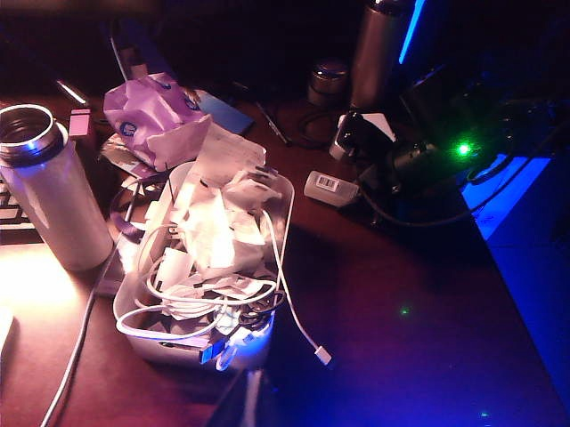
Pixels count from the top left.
The tall metallic flask: which way does the box seen at 288,201 have to move to get there, right or left?
[a] right
[b] left
Answer: a
Picture-wise, does getting the tall metallic flask to the glue require moving it down or up?
[a] up
[b] down
Answer: b
Direction in the image for moving the tall metallic flask to the box seen at 288,201? Select up or down.
[a] down
[b] up
Answer: a
Given a maximum jaw aperture of 6 cm, is the glue too wide to be grasped between the jaws?
[a] No
[b] Yes
Answer: a
